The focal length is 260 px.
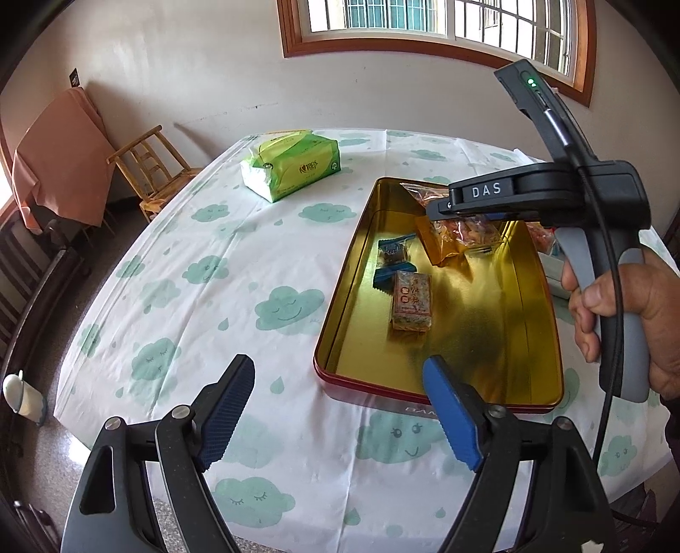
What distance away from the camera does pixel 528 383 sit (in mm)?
171

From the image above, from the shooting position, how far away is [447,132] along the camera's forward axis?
1009mm

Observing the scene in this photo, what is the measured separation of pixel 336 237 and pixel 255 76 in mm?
1241

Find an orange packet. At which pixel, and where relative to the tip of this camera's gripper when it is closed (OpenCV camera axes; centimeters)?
[442,247], offset (10.8, -7.8, 12.6)

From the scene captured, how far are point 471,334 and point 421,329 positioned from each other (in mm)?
50

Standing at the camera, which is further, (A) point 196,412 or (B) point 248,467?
(B) point 248,467

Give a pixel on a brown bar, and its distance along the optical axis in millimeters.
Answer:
(411, 302), 203 millimeters

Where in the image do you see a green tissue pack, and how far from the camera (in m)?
(293, 166), 0.339 m

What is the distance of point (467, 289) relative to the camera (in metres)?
0.24

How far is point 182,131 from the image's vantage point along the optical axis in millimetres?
1179

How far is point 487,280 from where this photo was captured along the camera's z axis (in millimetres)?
244

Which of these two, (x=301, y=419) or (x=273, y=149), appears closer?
(x=301, y=419)

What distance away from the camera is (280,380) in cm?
19.5

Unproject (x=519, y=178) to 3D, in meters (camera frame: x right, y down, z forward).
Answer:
(0.092, -0.056, 0.102)

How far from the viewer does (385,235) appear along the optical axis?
0.29 metres

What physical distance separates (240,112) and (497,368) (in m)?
1.50

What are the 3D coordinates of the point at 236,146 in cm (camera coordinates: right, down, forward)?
(-25.5, -35.6, 54.9)

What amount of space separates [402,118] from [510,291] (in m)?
1.12

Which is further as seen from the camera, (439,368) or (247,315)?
(247,315)

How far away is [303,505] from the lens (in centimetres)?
13.3

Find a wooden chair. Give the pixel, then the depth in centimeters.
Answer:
(149,175), 109.4 centimeters

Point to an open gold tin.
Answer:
(340, 298)
